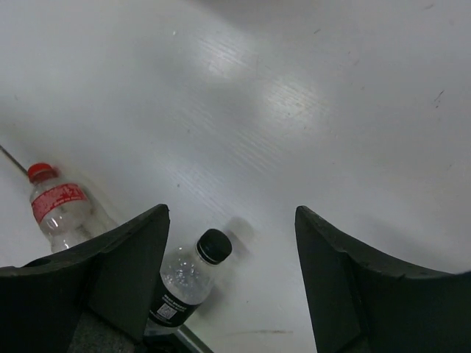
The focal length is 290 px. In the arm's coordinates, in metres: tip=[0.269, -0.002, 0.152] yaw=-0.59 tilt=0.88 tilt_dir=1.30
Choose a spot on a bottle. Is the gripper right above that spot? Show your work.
Bottle: at (62, 209)
Where the gripper would land: (288, 187)
Offset right in the picture: about -0.261 m
Offset up in the picture: about -0.033 m
Picture right, in the arm's axes = (cos(yaw), sin(yaw)) = (cos(-0.59), sin(-0.59)) = (0.831, -0.556)
Picture up, in the arm's axes = (-sin(yaw), cos(yaw)) = (0.556, 0.831)
Move = offset right * picture right + offset up * picture up = -0.261 * (0.831, -0.556) + (-0.033) * (0.556, 0.831) = (-0.235, 0.118) m
New position = tip + move = (0.269, -0.002) + (-0.235, 0.118) = (0.034, 0.116) m
Length of the move = sqrt((-0.235)^2 + 0.118^2) = 0.263 m
Lined up (within 0.02 m)? 0.263 >= 0.02, so no
